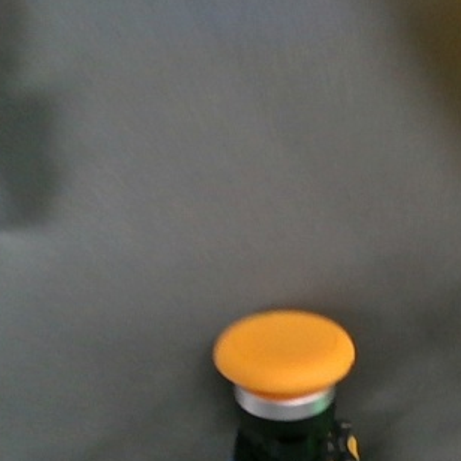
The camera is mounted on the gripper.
how wide is the yellow button located at (280, 353), more than 2 cm? (yes/no) Yes.
i need the depth for the yellow button located at (280, 353) Somewhere near 16.3 cm.
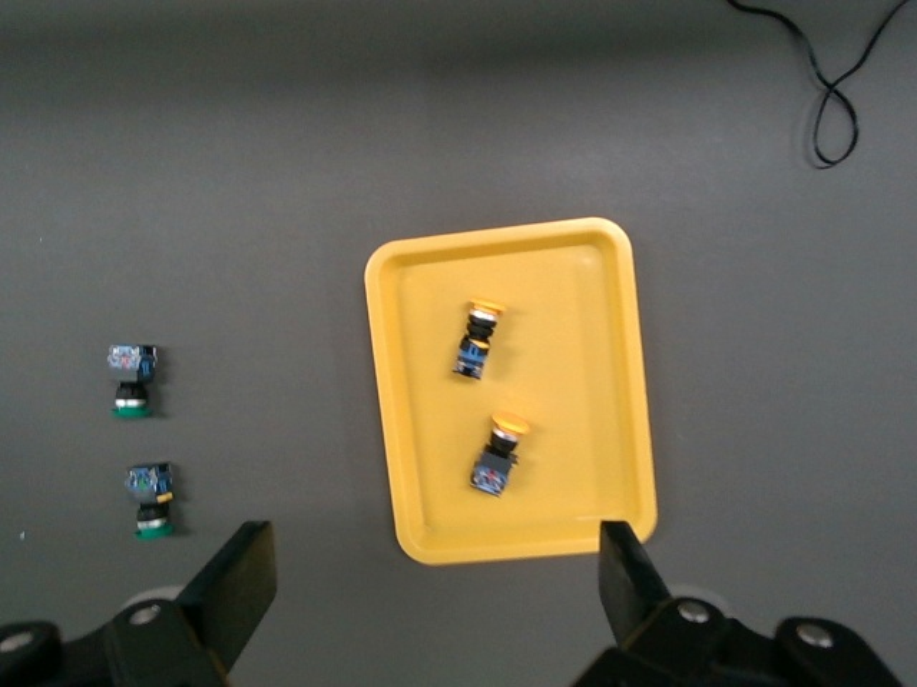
how wide is the yellow tray, more than 65 cm? (yes/no) No.
i need the depth for the yellow tray Somewhere near 57.8 cm.
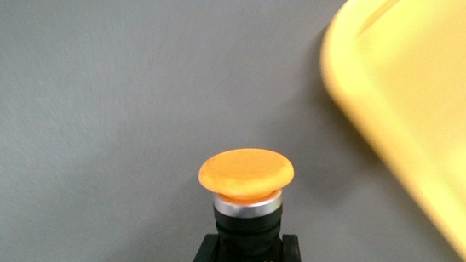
i need the depth for the yellow tray Somewhere near 20.7 cm.
